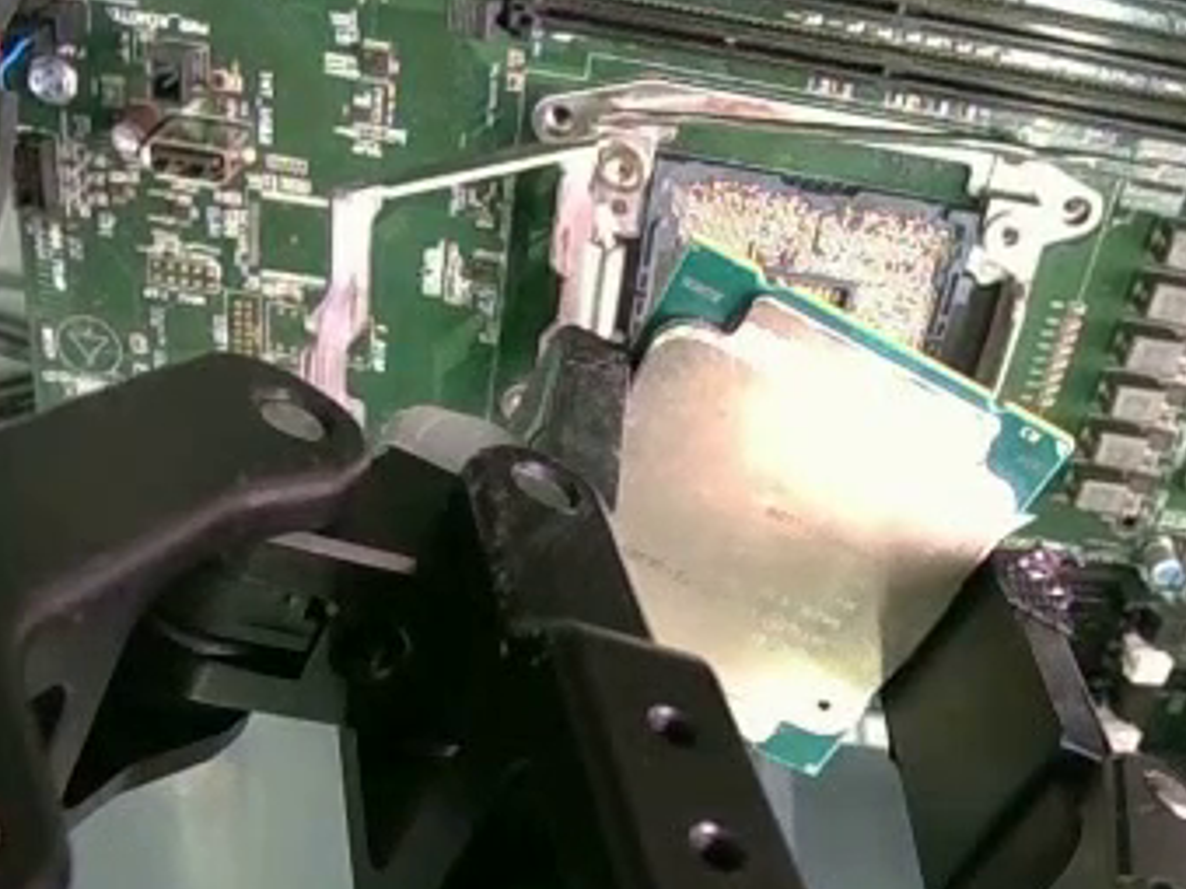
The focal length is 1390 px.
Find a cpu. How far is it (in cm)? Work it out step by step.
Position in the image: (799, 495)
Edges: (625, 432), (944, 608)
Size in the image = √((944 − 625)² + (608 − 432)²) = 364 px
Physical size ≈ 3.9 cm
Distance from the camera = focal length × physical size ÷ size in the image = 1390 × 3.9 ÷ 364 = 14.9 cm
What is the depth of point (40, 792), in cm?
6.8
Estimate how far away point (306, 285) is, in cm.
26.0
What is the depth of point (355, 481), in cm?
11.0
